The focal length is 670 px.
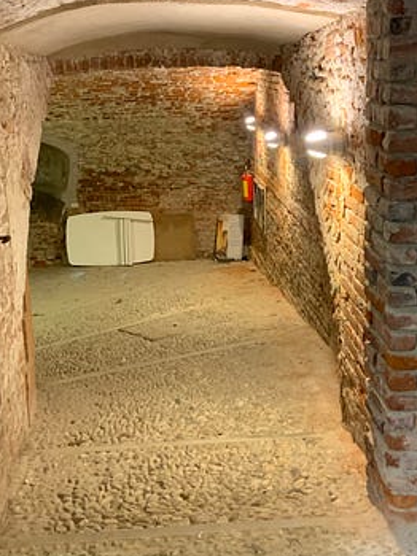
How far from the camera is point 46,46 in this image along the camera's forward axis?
4871 mm

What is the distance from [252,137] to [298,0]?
17.0 feet

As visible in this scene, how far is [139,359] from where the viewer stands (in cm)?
571

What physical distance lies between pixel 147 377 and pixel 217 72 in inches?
146

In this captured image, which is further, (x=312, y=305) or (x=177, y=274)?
(x=177, y=274)

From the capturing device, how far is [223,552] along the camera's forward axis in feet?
10.8

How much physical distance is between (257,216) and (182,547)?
5807 millimetres

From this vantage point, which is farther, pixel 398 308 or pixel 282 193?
pixel 282 193

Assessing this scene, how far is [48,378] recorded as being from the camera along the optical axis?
5.42 metres

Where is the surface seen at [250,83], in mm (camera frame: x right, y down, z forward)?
(507, -2337, 7837)

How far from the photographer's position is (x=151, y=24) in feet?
16.2

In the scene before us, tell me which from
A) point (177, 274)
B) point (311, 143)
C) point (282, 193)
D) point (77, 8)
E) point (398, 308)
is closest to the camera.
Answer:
point (398, 308)

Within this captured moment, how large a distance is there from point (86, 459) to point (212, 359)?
67.2 inches

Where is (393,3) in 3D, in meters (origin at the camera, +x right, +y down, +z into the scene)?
(0.76, -1.13, 2.66)

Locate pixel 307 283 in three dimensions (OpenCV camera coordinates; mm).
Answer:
(906, 40, 6175)

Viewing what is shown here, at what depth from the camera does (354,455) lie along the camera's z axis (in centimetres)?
405

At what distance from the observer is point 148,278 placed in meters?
8.36

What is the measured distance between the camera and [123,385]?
5.23 metres

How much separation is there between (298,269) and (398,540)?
3.51m

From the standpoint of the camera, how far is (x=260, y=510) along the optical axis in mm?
3613

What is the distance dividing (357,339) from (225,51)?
3.10m

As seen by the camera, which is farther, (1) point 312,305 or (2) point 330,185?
(1) point 312,305

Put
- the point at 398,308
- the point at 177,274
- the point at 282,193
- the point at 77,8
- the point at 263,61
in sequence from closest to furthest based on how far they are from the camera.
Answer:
the point at 398,308
the point at 77,8
the point at 263,61
the point at 282,193
the point at 177,274
